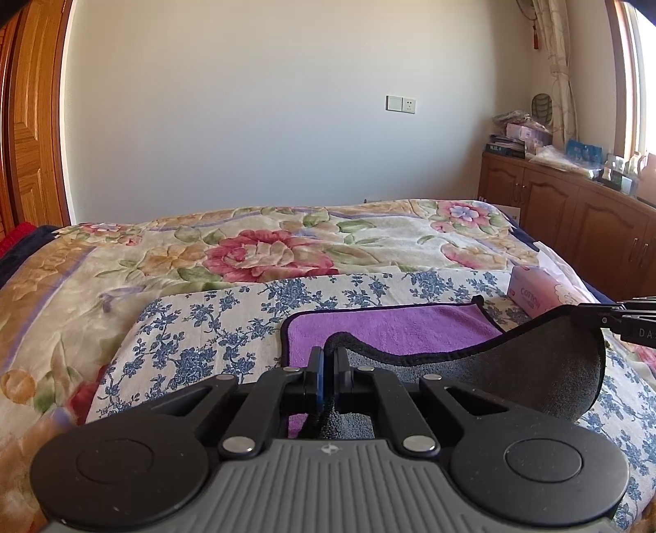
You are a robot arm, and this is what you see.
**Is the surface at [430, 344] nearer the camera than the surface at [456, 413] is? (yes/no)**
no

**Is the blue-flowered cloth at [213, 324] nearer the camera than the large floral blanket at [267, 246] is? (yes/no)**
yes

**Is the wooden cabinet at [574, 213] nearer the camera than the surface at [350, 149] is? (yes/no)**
yes

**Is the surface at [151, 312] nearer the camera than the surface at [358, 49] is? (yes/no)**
yes

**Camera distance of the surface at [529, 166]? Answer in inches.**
48 in

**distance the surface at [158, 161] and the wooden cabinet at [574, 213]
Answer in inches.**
78 in

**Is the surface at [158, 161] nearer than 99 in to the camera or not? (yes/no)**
yes

